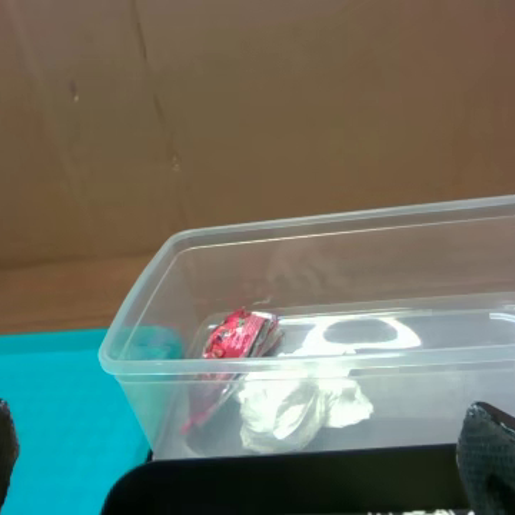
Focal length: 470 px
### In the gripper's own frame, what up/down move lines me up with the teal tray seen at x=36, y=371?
Down by 0.213 m

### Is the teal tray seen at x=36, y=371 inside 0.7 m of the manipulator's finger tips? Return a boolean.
True

